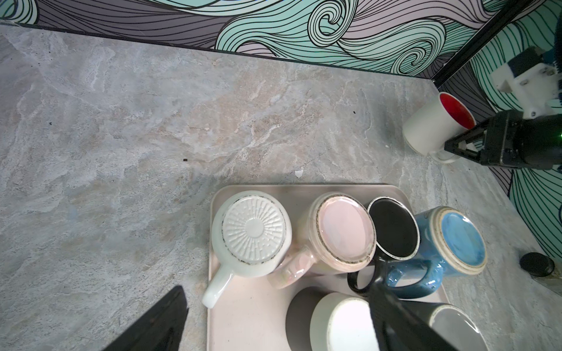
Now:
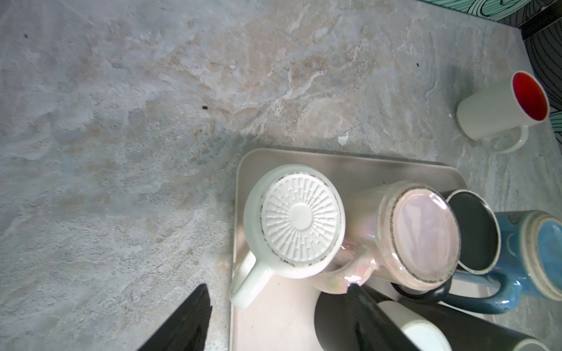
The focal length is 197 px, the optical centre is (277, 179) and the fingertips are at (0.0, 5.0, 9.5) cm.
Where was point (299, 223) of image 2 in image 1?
[253, 232]
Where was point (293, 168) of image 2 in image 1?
[246, 193]
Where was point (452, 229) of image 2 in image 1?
[366, 223]
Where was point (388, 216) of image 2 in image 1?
[314, 217]
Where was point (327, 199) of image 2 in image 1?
[274, 213]
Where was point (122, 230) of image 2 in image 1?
[114, 263]
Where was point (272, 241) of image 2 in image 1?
[232, 246]
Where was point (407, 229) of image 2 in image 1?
[331, 226]
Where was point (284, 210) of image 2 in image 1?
[241, 223]
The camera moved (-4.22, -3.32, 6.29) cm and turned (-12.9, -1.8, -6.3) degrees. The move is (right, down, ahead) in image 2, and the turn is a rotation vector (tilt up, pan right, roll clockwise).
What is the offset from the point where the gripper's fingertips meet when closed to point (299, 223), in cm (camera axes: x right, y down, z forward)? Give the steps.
Same point in image 1: (253, 232)
Lens distortion: small
Corrected for the turn = (253, 232) rotated by (12.9, 1.8, 6.3) degrees = (257, 184)
Parallax in x = 257 - 299 = -42 px
Pixels from centre = 257 - 277 = -20 px
Depth = (focal length · move right - pixels from centre · move ahead) / parallax = (197 · (-4.22) - (-20) · 6.29) / (-42) = (-831.34 - (-125.8)) / (-42) = -705.54 / (-42) = 16.8 cm
Right of the camera ≈ 1.9 cm
Down from the camera ≈ 3.5 cm
From the fingertips = (right, down, depth) - fingertips = (1.9, 3.5, 16.8) - (0.0, 5.0, 9.5) = (1.9, -1.5, 7.3) cm
Between the fingers? no
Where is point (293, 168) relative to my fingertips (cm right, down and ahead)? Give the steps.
Same point in image 1: (246, 193)
Lens distortion: small
Corrected for the turn = (246, 193) rotated by (12.9, 1.8, 6.3) degrees = (253, 145)
Parallax in x = 253 - 293 = -40 px
Pixels from centre = 253 - 277 = -24 px
Depth = (focal length · move right - pixels from centre · move ahead) / parallax = (197 · (-4.22) - (-24) · 6.29) / (-40) = (-831.34 - (-150.96)) / (-40) = -680.38 / (-40) = 17.0 cm
Right of the camera = (x - centre x) · depth / focal length = (293 - 277) · 17.0 / 197 = 1.4 cm
Down from the camera = (y - centre y) · depth / focal length = (168 - 179) · 17.0 / 197 = -0.9 cm
From the fingertips = (right, down, depth) - fingertips = (1.4, -0.9, 17.0) - (0.0, 5.0, 9.5) = (1.4, -5.9, 7.5) cm
Between the fingers? no
